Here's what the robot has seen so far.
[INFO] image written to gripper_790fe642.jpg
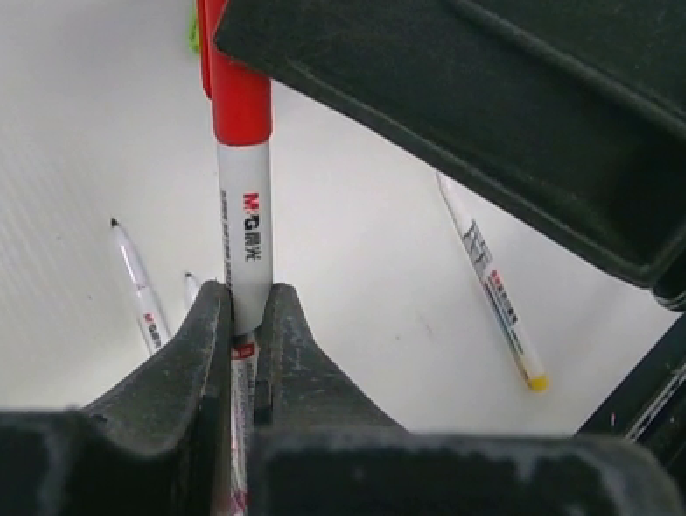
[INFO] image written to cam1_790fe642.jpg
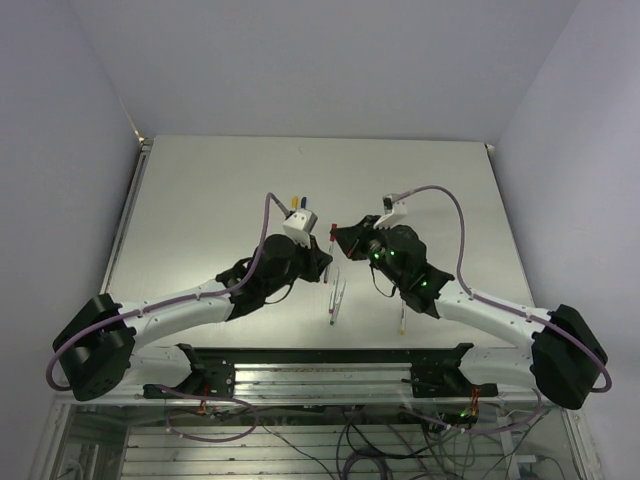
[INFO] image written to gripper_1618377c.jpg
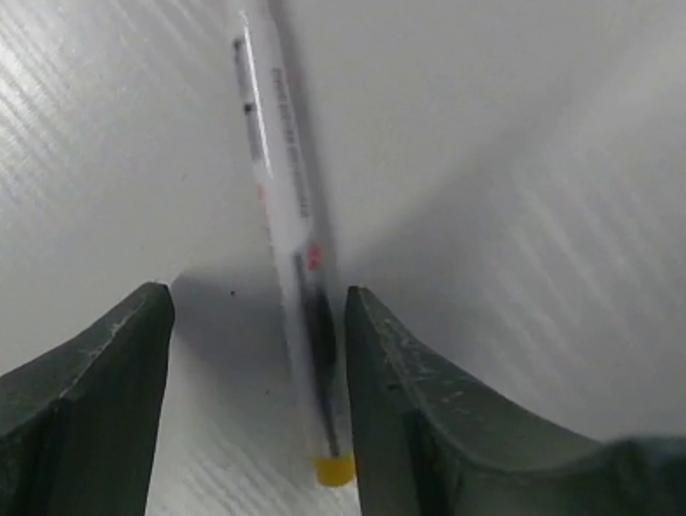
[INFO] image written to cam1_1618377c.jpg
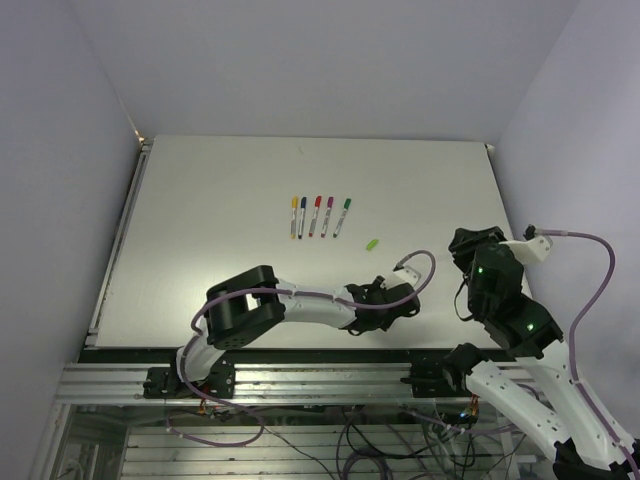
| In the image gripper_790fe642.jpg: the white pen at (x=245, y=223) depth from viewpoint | 5.2 inches |
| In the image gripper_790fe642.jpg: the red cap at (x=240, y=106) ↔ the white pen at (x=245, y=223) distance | 0.9 inches |
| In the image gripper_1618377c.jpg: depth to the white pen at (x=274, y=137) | 5.6 inches |
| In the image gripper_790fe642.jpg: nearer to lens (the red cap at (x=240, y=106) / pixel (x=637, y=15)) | pixel (x=637, y=15) |
